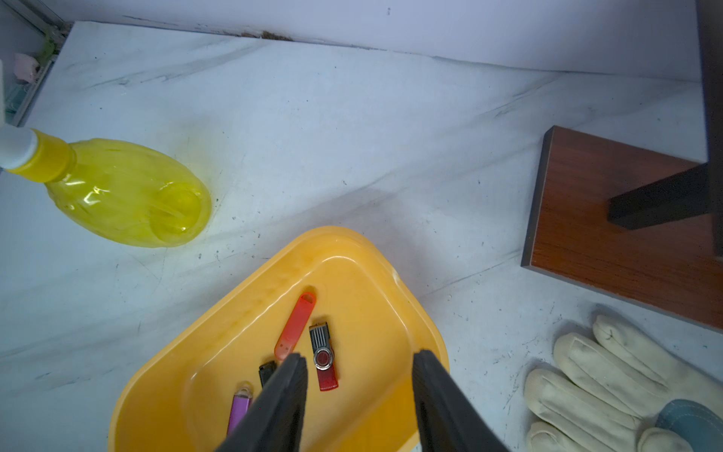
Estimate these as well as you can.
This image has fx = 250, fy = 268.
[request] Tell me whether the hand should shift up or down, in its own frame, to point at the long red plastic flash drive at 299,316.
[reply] Down.
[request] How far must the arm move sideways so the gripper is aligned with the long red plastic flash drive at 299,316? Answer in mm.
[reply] 59 mm to the left.
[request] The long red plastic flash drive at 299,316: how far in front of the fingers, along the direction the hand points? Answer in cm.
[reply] Around 12.3 cm.
